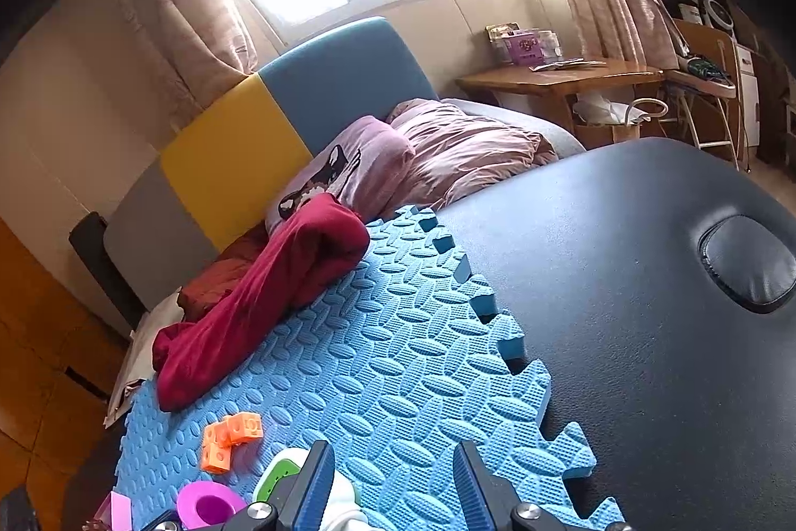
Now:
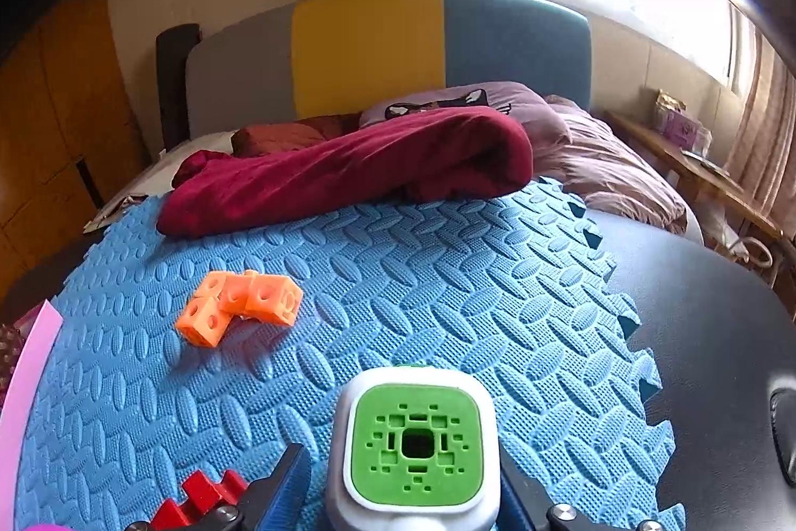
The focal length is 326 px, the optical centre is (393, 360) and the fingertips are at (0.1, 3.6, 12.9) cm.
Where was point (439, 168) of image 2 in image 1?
[300, 278]
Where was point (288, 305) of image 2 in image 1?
[253, 427]
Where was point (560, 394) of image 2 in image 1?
[427, 394]
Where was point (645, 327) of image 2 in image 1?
[513, 286]
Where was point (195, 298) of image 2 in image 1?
[204, 447]
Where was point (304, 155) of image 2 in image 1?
[224, 313]
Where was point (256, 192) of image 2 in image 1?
[208, 355]
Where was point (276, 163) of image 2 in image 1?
[211, 327]
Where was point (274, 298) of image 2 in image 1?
[242, 428]
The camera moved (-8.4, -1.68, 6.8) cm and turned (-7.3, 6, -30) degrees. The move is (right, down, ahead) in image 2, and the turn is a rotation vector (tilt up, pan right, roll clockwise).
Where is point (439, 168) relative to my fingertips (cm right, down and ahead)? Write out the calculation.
Match in image 1: (300, 278)
Lens distortion: too large to triangulate
Depth by eye ~ 19.4 cm
Right of the camera ~ 3.2 cm
Down from the camera ~ -13.2 cm
Offset = (right, down, depth) - fingertips = (3.2, -13.2, 19.4) - (0.1, 3.6, 12.9) = (3.1, -16.8, 6.5) cm
Between the fingers? no
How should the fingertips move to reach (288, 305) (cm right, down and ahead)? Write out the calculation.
Match in image 1: (253, 427)
Lens distortion: too large to triangulate
Depth by eye ~ 15.6 cm
Right of the camera ~ -5.2 cm
Down from the camera ~ -2.8 cm
Offset = (right, down, depth) - fingertips = (-5.2, -2.8, 15.6) - (0.1, 3.6, 12.9) = (-5.3, -6.4, 2.7) cm
Between the fingers? no
